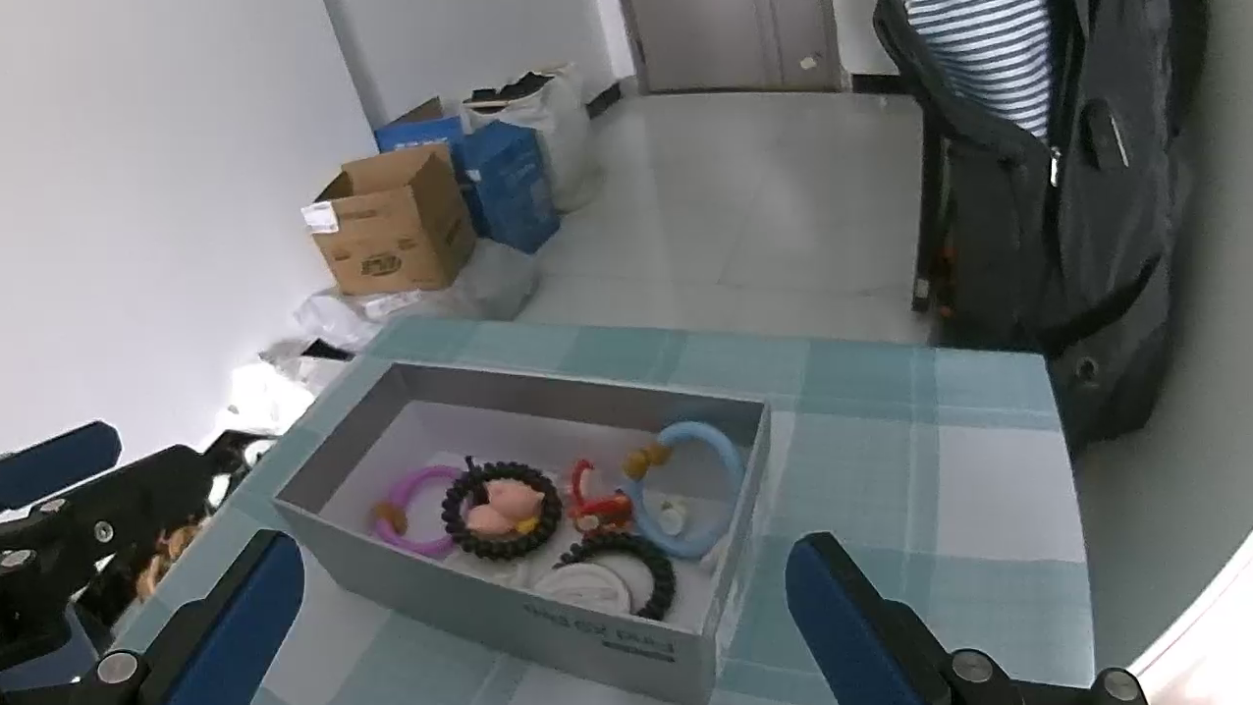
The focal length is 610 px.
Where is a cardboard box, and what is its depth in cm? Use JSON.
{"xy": [392, 224], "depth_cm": 105.0}
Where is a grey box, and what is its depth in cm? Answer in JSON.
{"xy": [424, 415], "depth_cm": 30.8}
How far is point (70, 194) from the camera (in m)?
0.73
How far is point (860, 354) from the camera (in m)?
0.30
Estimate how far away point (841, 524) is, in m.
0.23
